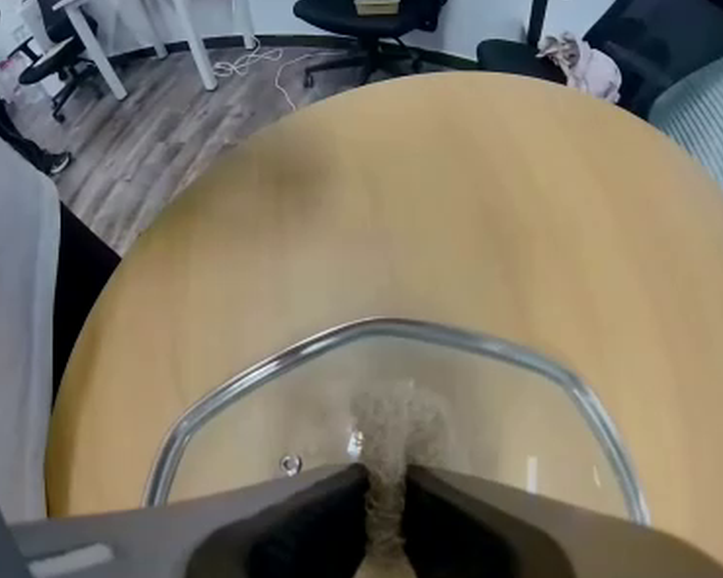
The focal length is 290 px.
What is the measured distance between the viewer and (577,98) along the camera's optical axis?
275mm

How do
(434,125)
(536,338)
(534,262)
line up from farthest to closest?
(434,125), (534,262), (536,338)

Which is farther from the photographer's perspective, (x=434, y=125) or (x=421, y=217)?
(x=434, y=125)

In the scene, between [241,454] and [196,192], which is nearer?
[241,454]

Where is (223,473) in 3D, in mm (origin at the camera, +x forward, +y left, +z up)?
(130, 74, -93)

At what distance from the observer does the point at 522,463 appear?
13.0 cm

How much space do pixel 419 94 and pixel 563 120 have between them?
0.16 meters

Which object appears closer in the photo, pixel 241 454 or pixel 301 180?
pixel 241 454

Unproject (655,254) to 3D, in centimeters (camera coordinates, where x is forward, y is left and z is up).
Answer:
(19.1, -25.8, 3.8)

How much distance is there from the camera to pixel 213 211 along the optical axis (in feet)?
0.63

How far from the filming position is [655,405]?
0.461 feet

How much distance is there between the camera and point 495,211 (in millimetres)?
196

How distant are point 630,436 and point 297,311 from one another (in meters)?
0.23

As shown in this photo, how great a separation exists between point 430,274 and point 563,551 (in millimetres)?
151

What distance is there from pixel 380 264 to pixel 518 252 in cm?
9.5

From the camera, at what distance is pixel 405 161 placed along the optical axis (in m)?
0.21

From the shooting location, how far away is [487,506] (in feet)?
0.20

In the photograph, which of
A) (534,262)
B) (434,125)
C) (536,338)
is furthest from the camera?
(434,125)

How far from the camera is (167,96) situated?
4.821 ft

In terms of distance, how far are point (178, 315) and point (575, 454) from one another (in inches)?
9.80

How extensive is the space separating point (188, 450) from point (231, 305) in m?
0.08

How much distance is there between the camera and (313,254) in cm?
17.9

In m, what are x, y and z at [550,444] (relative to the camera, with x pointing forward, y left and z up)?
(0.133, -0.106, -0.087)
